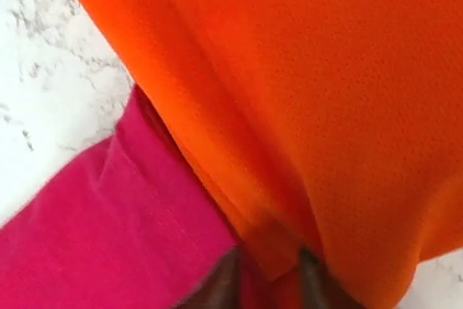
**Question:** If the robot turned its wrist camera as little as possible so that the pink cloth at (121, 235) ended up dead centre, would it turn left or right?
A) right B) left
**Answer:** B) left

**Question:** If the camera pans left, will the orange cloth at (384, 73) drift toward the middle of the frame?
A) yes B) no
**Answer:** B) no

